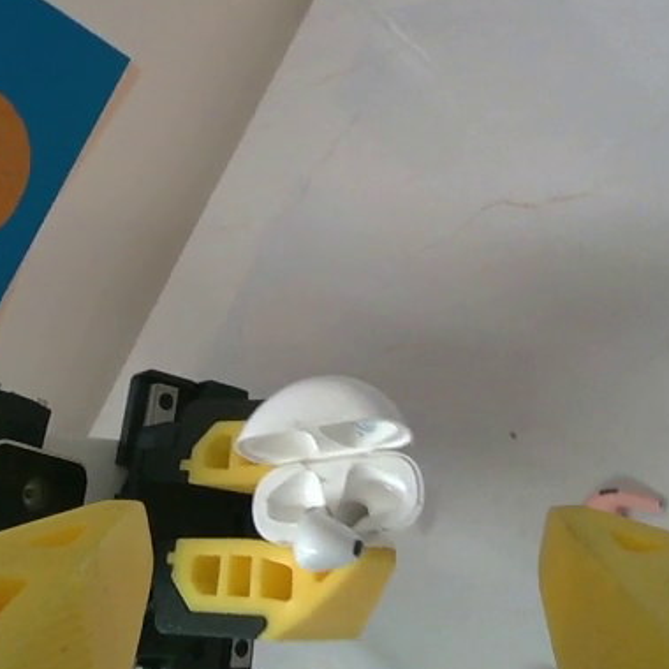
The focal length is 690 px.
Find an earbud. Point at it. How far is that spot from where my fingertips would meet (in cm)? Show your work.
Where the fingertips would meet: pixel (346, 534), depth ≈ 9.4 cm
Earbud: pixel (326, 543), depth ≈ 15.9 cm
Forward = object depth - fingertip depth = 15.9 - 9.4 = 6.5 cm
Right of the fingertips ≈ -0.3 cm
Down from the fingertips ≈ 2.6 cm
Distance = sqrt(forward^2 + right^2 + down^2) = sqrt(6.5^2 + (-0.3)^2 + 2.6^2) = 7.0 cm
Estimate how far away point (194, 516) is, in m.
0.216
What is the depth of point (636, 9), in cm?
41.8
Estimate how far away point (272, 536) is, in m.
0.178
